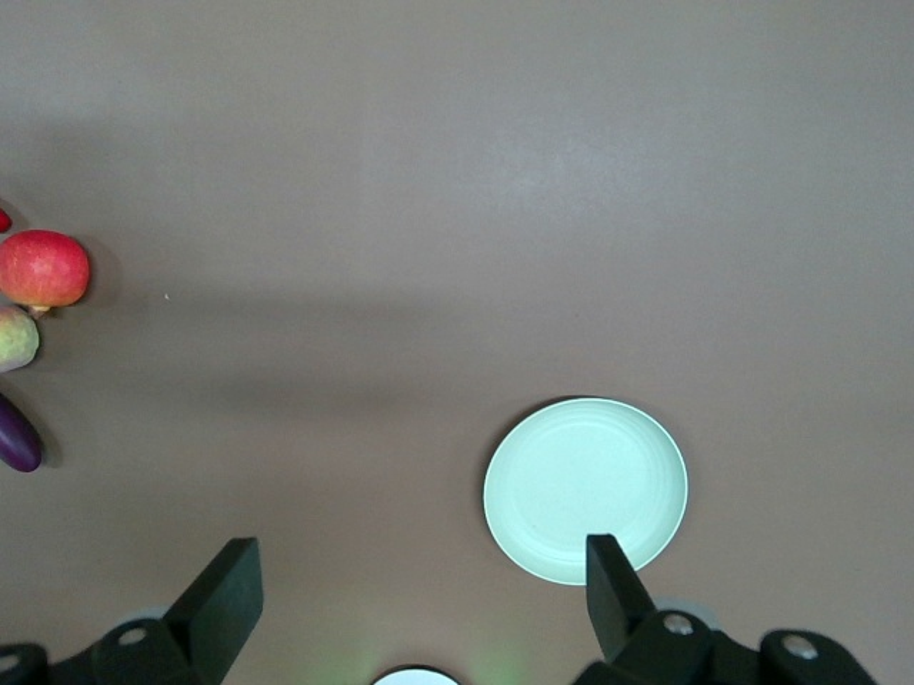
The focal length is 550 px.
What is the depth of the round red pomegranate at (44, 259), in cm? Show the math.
True size ≈ 8.1 cm
Edge pixels: (44, 230), (44, 311)
Size in the image = 311 - 230 = 81 px
Depth = focal length · true size / size in the image = 550 · 8.1 / 81 = 55.0 cm
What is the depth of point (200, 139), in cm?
55.6
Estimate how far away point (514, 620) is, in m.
0.672
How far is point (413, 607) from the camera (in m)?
0.670
